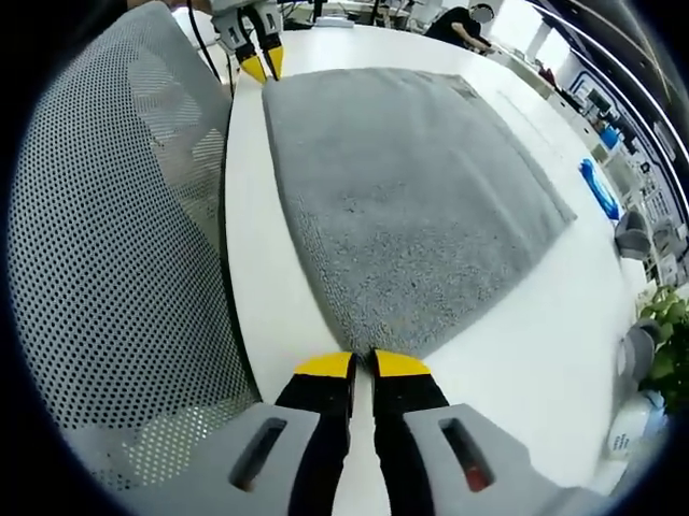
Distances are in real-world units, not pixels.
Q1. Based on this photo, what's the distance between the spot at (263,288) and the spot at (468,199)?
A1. 18.2 centimetres

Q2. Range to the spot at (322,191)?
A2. 16.4 centimetres

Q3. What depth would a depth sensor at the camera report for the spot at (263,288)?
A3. 13.2 centimetres

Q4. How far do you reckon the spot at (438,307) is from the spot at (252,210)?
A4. 14.8 centimetres

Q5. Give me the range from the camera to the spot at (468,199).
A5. 18.5 centimetres

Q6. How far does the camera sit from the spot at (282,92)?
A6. 21.7 centimetres

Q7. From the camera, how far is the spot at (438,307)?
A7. 14.3 centimetres

